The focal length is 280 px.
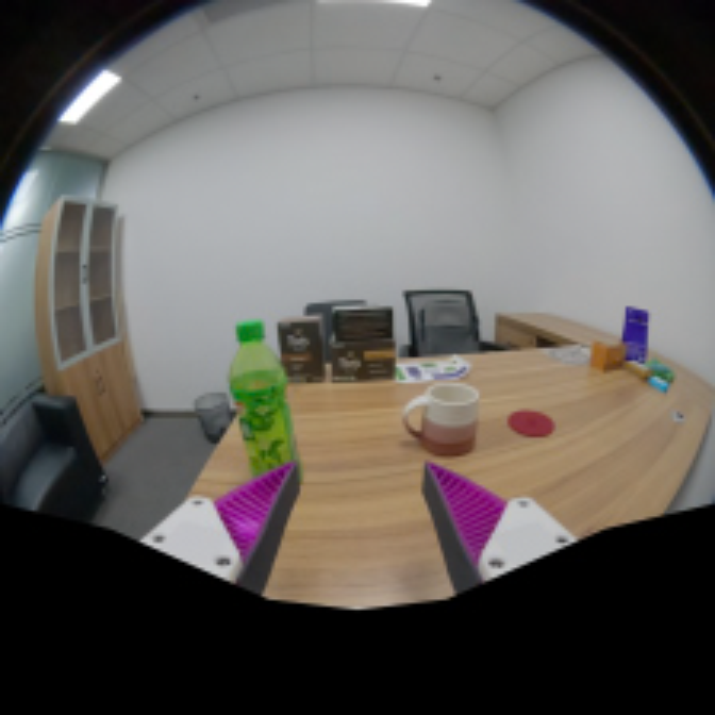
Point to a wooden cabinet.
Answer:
[90, 320]

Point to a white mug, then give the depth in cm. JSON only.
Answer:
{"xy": [442, 416], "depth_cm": 34.4}

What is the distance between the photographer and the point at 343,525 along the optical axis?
251 mm

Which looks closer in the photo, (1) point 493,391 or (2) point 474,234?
(1) point 493,391

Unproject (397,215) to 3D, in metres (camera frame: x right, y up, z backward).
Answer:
(0.254, 0.941, -1.692)

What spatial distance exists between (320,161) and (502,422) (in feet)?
6.206

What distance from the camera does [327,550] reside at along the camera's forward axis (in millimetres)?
217

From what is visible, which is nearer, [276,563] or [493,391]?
[276,563]

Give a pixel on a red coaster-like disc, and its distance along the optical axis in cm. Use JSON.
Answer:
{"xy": [531, 422], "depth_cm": 39.6}

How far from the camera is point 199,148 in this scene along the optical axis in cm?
137.5

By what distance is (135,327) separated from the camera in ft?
5.538

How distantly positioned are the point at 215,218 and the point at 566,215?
2323 mm

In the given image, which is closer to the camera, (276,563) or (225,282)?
(276,563)

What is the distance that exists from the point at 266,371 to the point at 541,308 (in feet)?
6.502

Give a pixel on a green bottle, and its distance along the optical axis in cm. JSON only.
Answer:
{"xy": [263, 400], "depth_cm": 26.2}

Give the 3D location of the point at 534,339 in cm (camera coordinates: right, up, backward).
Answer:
(86.3, 7.9, -117.7)

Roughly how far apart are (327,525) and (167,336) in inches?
82.39

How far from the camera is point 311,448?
1.295ft

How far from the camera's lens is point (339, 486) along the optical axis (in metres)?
0.312

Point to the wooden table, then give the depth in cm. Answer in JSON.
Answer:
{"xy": [544, 454], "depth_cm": 31.5}

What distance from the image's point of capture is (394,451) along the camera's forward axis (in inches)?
14.85

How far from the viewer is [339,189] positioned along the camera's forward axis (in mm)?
1614

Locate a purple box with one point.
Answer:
(633,333)
